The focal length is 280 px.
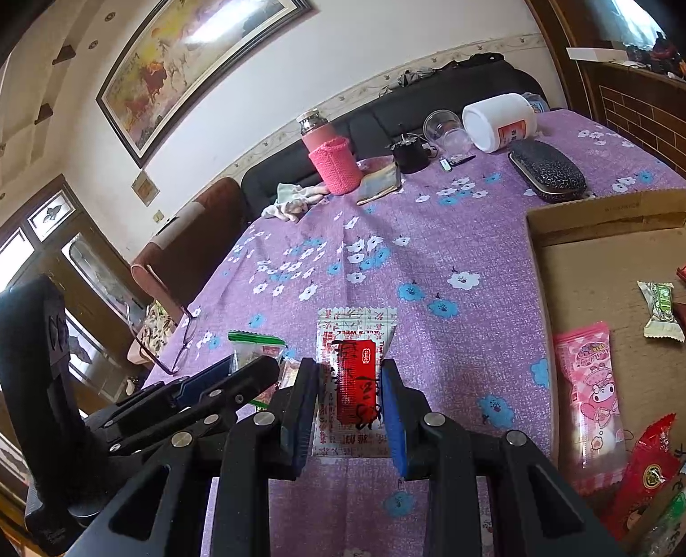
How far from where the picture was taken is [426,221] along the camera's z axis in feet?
1.033

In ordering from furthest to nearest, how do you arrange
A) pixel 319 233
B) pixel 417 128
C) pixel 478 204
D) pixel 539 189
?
pixel 417 128 > pixel 319 233 > pixel 478 204 > pixel 539 189

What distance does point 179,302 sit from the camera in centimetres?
129.8

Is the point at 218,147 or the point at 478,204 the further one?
the point at 218,147

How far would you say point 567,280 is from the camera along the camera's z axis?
16.0 centimetres

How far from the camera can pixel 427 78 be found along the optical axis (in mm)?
1124

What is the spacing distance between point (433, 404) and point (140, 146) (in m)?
2.660

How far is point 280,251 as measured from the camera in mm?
500

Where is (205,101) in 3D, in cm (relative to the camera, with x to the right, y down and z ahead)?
(-94.9, -124.4, 144.8)

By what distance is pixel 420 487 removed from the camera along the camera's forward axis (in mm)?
120

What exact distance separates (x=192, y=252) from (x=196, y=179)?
2.821 feet

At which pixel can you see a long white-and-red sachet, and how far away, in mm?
(356, 380), 114 mm

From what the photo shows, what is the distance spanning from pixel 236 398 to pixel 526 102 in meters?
0.523

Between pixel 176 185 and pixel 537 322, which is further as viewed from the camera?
pixel 176 185

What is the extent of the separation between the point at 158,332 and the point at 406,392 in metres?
2.238

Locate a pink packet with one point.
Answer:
(589, 389)

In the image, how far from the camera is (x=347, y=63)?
1229mm

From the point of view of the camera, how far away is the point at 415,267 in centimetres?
25.8

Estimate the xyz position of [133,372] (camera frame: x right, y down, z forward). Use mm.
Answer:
(-2363, 1005, 2294)
